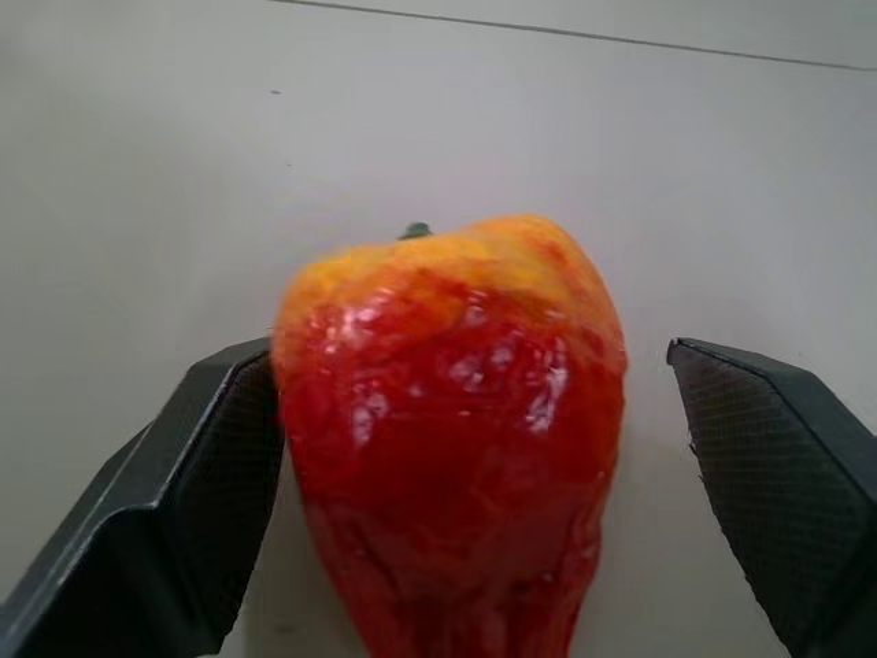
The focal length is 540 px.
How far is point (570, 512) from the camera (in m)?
0.07
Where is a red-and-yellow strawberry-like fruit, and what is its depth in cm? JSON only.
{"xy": [452, 427], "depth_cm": 6.3}
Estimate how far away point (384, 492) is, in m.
0.06
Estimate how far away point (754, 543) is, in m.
0.07
